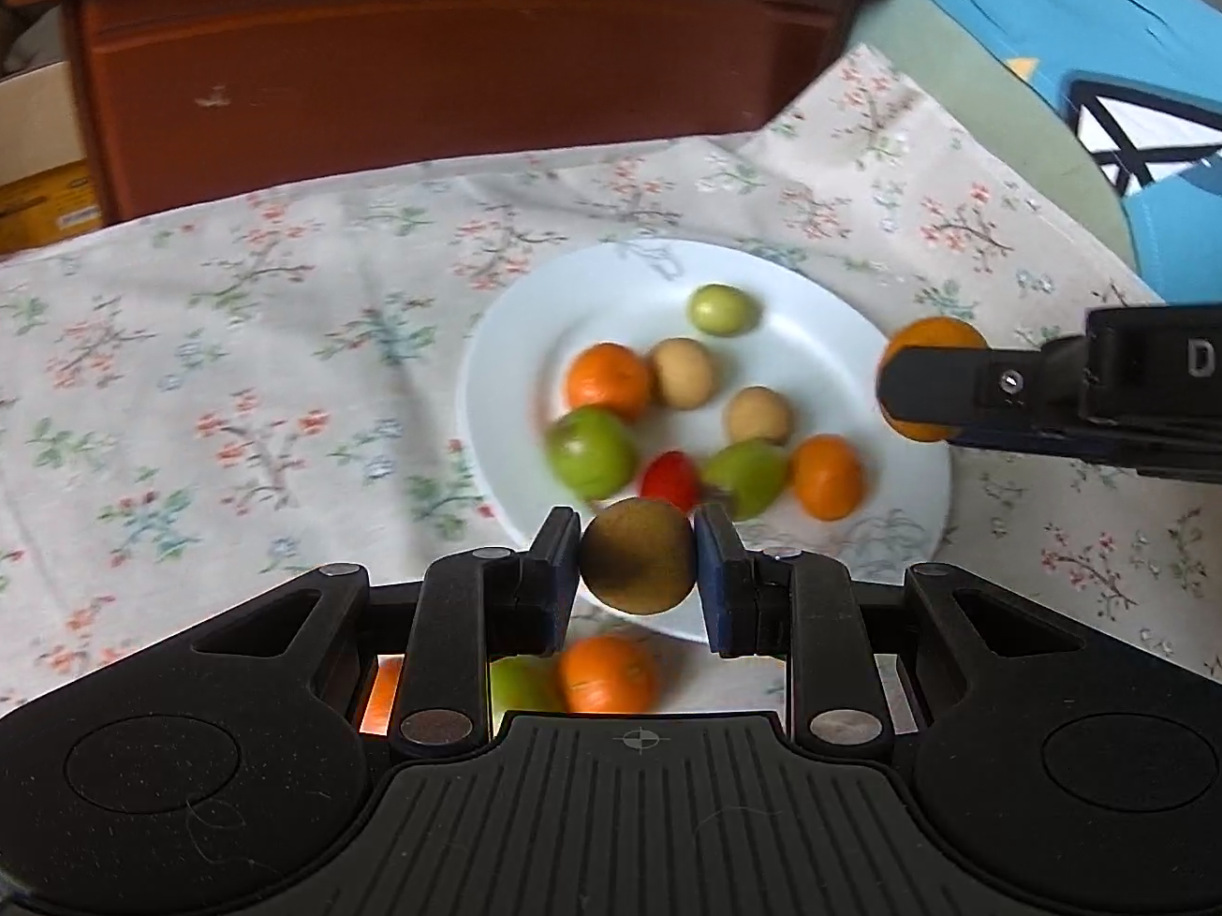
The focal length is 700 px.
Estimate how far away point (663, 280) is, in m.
0.328
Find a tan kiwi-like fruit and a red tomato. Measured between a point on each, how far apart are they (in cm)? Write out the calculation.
Tan kiwi-like fruit: pixel (639, 568), depth ≈ 13.6 cm
Red tomato: pixel (669, 479), depth ≈ 23.6 cm
Difference in the image plane ≈ 1.0 cm
Depth difference = 23.6 − 13.6 = 10.0 cm
Straight-line distance = √(difference in the image plane² + depth difference²) = √(1.0² + 10.0²) = 10.0 cm
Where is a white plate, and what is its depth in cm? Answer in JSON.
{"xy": [810, 347], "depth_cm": 32.3}
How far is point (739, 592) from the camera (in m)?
0.106
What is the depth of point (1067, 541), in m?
0.275
